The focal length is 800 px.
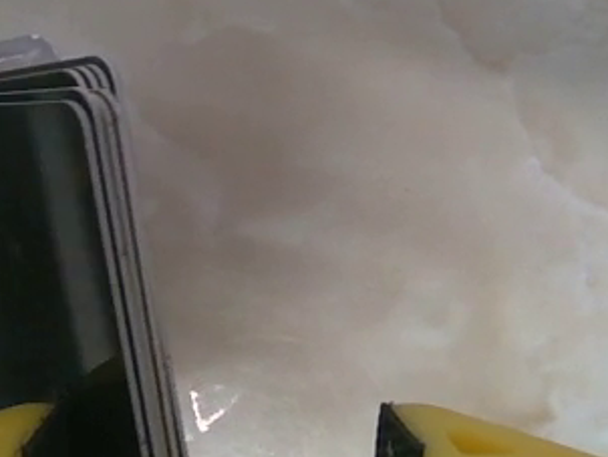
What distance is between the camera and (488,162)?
0.511 feet

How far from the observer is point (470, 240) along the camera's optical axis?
16.0 cm

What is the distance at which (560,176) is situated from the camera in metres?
0.16

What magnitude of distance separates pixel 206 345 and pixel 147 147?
0.139 feet

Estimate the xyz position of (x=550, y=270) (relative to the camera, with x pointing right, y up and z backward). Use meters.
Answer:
(0.047, -0.008, -0.161)

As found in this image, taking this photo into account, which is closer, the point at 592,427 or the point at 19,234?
the point at 19,234

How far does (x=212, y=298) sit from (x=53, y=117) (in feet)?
0.27

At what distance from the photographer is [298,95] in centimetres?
15.3

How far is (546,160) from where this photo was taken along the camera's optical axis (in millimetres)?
156

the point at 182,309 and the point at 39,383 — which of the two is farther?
the point at 182,309

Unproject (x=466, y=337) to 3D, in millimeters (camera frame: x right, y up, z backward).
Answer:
(32, -21, -164)

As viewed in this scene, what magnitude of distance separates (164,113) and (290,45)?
0.093 feet

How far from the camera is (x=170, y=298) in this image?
163 mm

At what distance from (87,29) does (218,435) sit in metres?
0.09

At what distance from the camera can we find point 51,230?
89mm

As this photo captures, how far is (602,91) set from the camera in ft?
0.50

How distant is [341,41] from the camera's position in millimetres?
150

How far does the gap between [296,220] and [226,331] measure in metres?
0.03

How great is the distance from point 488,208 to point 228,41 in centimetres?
6.0

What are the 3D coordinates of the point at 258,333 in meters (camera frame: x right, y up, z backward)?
(-0.010, -0.021, -0.164)

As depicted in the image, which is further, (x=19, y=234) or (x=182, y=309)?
(x=182, y=309)
